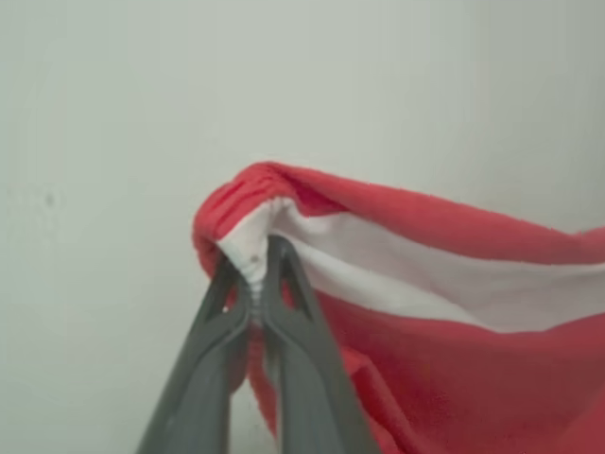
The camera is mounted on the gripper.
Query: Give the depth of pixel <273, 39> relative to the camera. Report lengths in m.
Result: 0.482 metres
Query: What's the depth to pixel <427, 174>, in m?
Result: 0.652 metres
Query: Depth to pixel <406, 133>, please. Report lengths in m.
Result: 0.615 metres
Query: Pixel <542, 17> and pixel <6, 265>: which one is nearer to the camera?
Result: Pixel <6, 265>
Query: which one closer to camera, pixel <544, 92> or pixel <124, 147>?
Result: Pixel <124, 147>
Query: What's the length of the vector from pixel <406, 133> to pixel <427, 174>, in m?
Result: 0.072 metres
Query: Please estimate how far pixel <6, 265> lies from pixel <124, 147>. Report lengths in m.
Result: 0.150 metres
